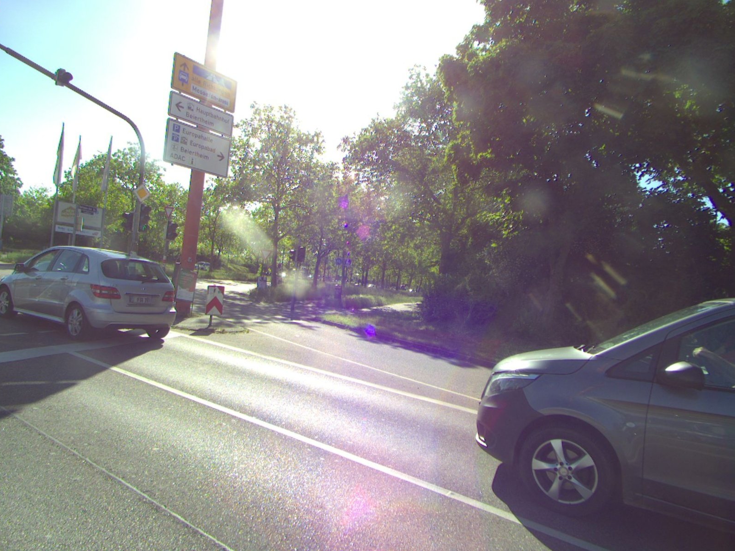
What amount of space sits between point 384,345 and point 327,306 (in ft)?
41.4

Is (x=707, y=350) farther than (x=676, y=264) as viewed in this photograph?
No

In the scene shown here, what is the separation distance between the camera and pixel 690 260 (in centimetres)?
1448

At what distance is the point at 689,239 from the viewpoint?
461 inches

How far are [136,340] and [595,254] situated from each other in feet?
47.1

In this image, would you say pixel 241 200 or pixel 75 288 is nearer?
pixel 75 288

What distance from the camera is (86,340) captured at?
7410mm

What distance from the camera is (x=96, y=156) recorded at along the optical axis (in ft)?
125

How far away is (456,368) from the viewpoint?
34.7 feet

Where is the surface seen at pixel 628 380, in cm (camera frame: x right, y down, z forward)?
(195, 76, 347)

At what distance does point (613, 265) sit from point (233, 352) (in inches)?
541

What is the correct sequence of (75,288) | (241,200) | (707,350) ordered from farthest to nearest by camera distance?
1. (241,200)
2. (75,288)
3. (707,350)

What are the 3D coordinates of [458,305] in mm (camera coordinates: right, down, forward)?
(3355, 1084, 16914)

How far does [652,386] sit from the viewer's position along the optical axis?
3377 mm

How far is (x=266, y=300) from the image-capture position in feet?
83.4

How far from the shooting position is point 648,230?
15.3 m

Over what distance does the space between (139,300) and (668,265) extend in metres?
14.8

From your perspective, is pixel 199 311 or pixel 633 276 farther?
pixel 199 311

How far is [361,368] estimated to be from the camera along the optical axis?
897 cm

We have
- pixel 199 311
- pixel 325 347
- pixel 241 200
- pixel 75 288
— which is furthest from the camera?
pixel 241 200

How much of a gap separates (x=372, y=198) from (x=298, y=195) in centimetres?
1126

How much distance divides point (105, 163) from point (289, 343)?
3143 centimetres

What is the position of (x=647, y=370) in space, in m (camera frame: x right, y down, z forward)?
(2.11, 0.69, 3.50)
